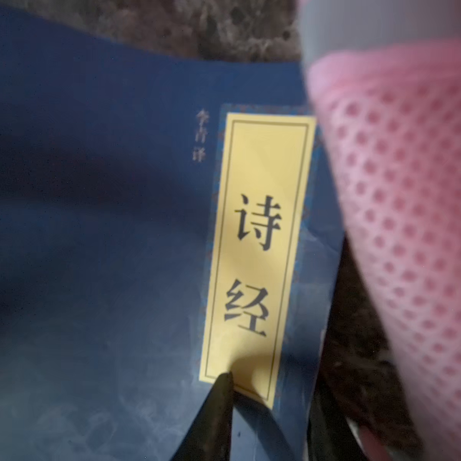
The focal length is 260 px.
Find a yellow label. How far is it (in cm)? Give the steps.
Position in the image: (268, 143)
Edge pixels: (233, 375), (272, 115)
Size in pixels = √((272 − 233)² + (375 − 115)²) = 263 px
True size ≈ 8.3 cm
Depth = focal length × true size / size in pixels = 260 × 8.3 / 263 = 8.2 cm
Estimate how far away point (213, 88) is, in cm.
8.6
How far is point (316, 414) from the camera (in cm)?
7.0
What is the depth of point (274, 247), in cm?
8.3
